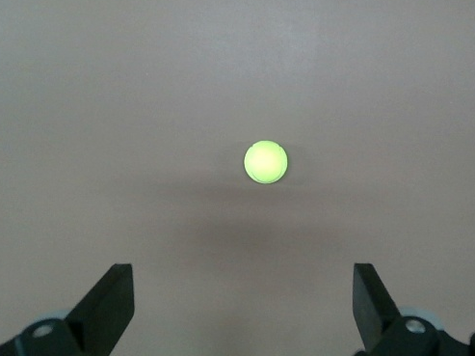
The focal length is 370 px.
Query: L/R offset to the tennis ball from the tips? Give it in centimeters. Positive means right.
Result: 0.7
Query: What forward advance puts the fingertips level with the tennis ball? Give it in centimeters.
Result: 39.3
